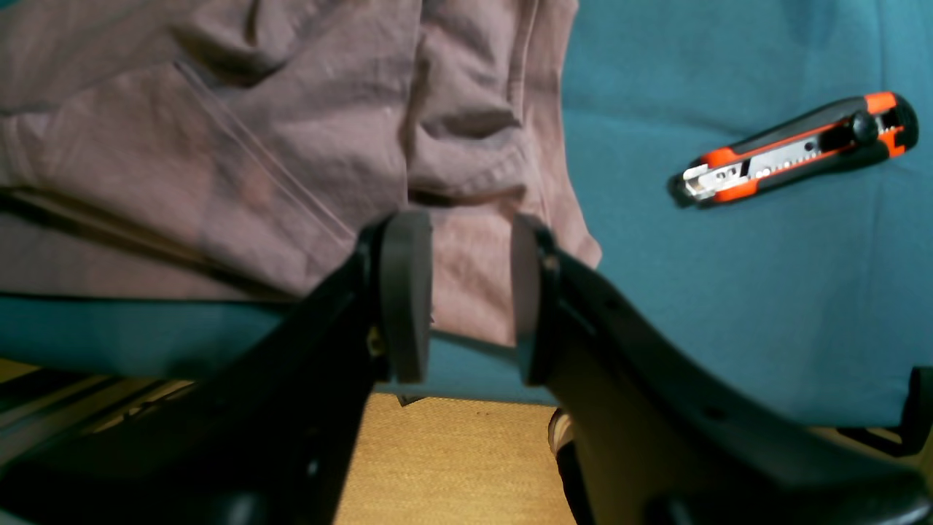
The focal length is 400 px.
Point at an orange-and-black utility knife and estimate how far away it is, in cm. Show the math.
Pixel: (860, 130)
Endpoints: (787, 122), (801, 177)
Size in the image = sqrt((801 - 787)**2 + (177 - 122)**2) = 57 px
Real size ~ 3.3 cm
Distance from the camera = focal length * real size / size in the image = 400 * 3.3 / 57 = 23.2 cm
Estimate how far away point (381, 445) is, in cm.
95.5
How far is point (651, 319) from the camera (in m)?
0.235
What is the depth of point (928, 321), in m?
0.263
